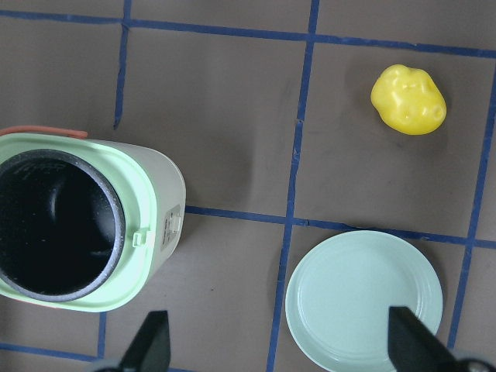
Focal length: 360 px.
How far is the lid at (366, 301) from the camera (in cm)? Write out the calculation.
Actual size: about 20.5 cm
Opposite edges: (286, 301), (442, 301)
Size in the image = 442 - 286 = 156 px
Depth = focal length * actual size / size in the image = 360 * 20.5 / 156 = 47.3 cm
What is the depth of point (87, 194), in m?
0.445
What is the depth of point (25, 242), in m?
0.374
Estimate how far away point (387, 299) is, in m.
0.483
